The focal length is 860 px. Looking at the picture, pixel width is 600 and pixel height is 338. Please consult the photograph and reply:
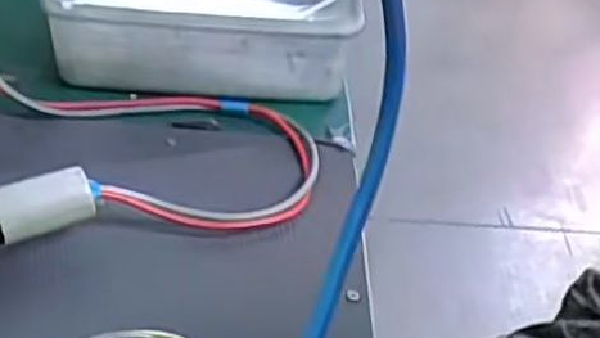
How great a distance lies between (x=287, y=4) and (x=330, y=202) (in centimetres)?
25.9

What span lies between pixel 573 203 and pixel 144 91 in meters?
1.367

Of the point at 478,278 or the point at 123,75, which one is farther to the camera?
the point at 478,278

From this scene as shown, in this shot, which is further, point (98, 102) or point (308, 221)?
point (98, 102)

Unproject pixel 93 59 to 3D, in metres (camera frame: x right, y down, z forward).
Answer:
(-0.144, -0.076, 0.590)

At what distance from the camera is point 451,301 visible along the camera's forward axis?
1596mm

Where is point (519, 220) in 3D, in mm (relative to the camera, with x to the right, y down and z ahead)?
(432, 101, 1728)

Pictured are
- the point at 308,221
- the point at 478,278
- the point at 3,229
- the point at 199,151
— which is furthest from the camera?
the point at 478,278

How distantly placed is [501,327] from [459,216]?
2.896 ft

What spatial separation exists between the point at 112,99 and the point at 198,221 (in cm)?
15.7

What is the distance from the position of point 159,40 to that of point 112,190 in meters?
0.148

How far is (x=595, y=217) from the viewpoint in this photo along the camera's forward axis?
69.45 inches

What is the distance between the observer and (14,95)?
566 mm

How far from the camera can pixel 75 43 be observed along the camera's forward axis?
1.902ft

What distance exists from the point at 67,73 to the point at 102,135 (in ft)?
0.224

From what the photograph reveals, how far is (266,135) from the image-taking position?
0.581 meters

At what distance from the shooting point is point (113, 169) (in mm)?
538

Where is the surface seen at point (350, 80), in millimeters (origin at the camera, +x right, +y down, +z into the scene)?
(35, -63, 610)

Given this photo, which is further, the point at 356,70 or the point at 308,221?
the point at 356,70

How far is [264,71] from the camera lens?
60.0 cm

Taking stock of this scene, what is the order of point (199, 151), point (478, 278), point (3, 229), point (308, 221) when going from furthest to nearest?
point (478, 278)
point (199, 151)
point (308, 221)
point (3, 229)

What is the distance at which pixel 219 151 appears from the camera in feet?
1.860

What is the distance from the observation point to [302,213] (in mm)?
506
